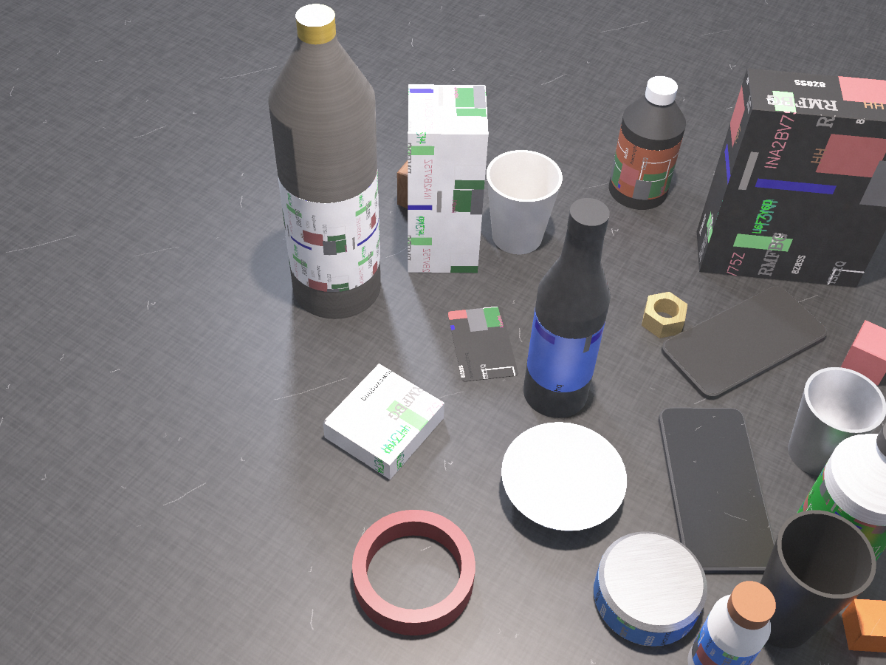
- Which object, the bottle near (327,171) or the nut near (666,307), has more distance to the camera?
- the nut
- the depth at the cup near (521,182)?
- 41.7 inches
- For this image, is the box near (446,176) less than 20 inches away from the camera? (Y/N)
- N
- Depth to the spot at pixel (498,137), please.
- 46.4 inches
